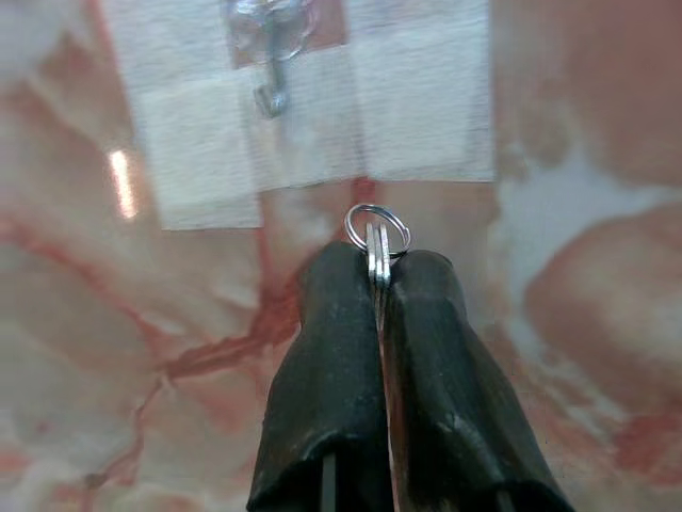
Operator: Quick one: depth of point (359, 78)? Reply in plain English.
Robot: The camera is 10.1 cm from point (359, 78).
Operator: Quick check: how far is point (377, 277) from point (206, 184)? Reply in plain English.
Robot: Roughly 5.5 cm.
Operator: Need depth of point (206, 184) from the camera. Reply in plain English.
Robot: It's 11.7 cm away.
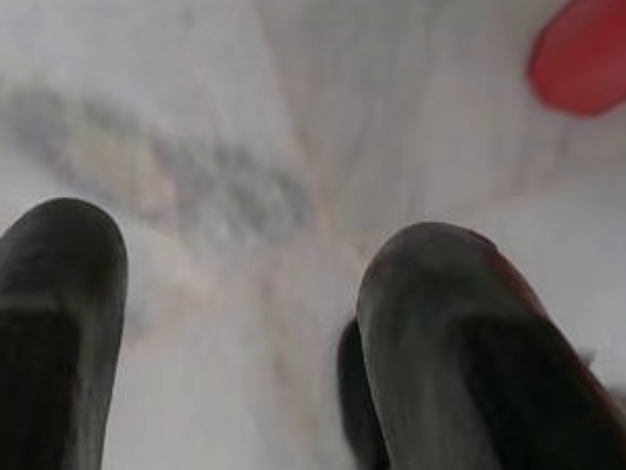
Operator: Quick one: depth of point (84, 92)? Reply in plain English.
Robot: The camera is 68.3 cm from point (84, 92).
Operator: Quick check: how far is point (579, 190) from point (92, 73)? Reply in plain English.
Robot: Roughly 39.9 cm.
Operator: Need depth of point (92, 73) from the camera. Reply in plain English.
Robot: It's 68.5 cm away.
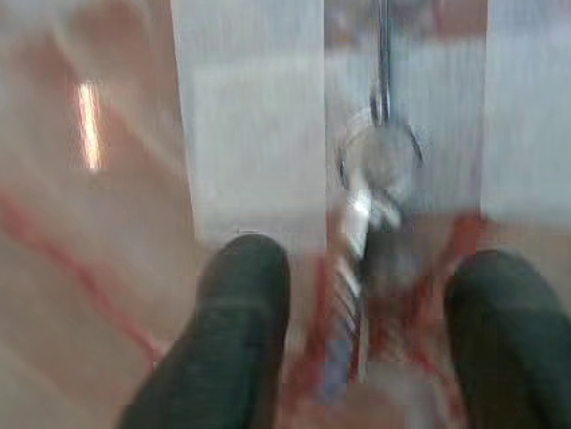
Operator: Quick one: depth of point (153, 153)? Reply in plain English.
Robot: The camera is 13.0 cm from point (153, 153).
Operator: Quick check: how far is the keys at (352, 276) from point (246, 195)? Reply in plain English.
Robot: Roughly 3.0 cm.
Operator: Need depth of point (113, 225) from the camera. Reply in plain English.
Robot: It's 14.1 cm away.
